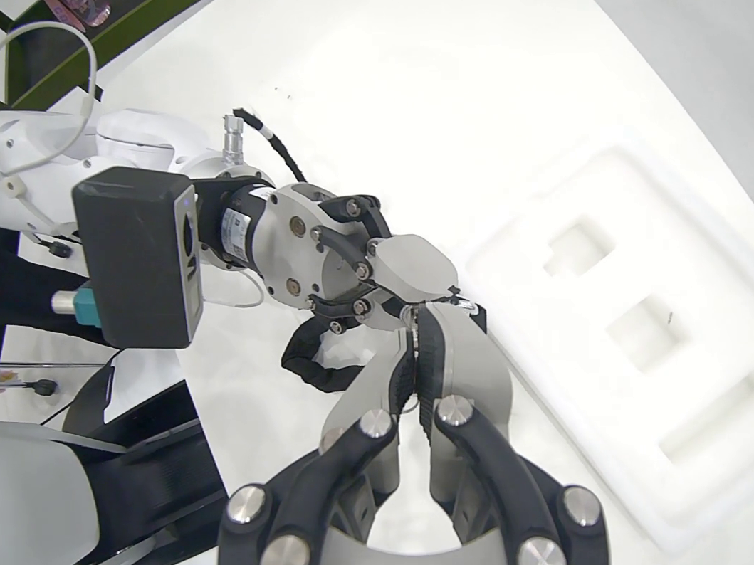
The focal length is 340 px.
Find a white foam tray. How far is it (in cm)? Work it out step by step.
Position in the image: (641, 321)
Opposite edges: (551, 415), (751, 250)
Size in pixels = √((751 − 551)² + (415 − 250)²) = 259 px
Real size ≈ 20.7 cm
Distance from the camera = focal length × real size / size in pixels = 340 × 20.7 / 259 = 27.2 cm
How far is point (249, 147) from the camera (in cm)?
39.4
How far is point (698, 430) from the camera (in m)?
0.25
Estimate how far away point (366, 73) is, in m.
0.37
